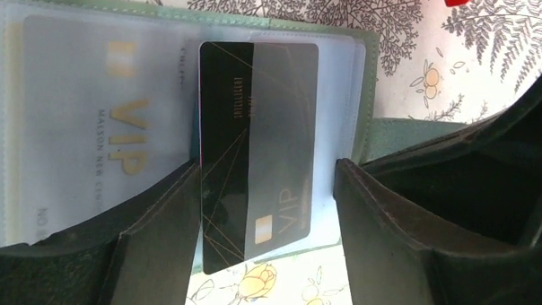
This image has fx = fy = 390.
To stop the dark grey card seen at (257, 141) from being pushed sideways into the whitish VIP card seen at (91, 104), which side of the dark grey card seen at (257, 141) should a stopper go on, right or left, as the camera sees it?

Left.

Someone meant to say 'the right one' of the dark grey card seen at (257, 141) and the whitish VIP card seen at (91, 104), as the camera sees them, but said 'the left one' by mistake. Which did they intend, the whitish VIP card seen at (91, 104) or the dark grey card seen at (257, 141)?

The dark grey card.

